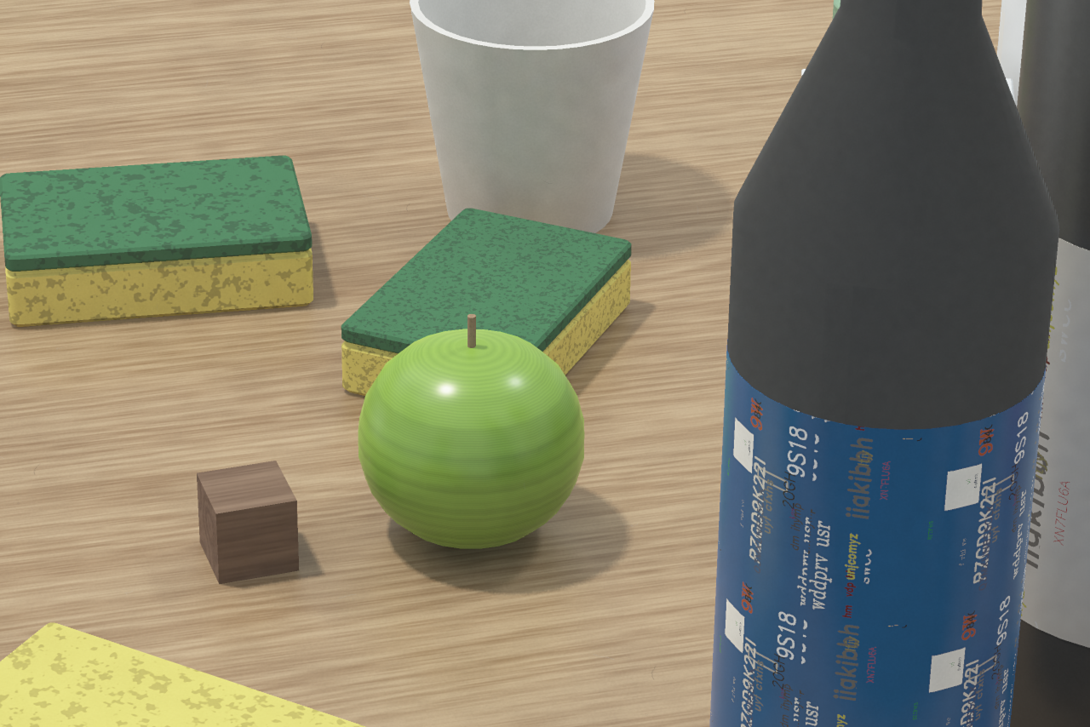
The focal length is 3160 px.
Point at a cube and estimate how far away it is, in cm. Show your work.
Pixel: (248, 522)
Endpoints: (239, 467), (257, 577)
Span in pixels = √((257 − 239)² + (577 − 467)²) = 111 px
Real span ≈ 3.4 cm
Distance from the camera = focal length × real span / span in pixels = 3160 × 3.4 / 111 = 96.8 cm
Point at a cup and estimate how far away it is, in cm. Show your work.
Pixel: (532, 102)
Endpoints: (430, 116), (631, 116)
Span in pixels = 631 − 430 = 201 px
Real span ≈ 7.2 cm
Distance from the camera = focal length × real span / span in pixels = 3160 × 7.2 / 201 = 113.2 cm
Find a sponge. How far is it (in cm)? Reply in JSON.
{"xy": [155, 240], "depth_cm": 107.5}
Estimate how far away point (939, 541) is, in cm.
73.9
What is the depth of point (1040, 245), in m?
0.720
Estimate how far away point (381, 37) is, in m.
1.302
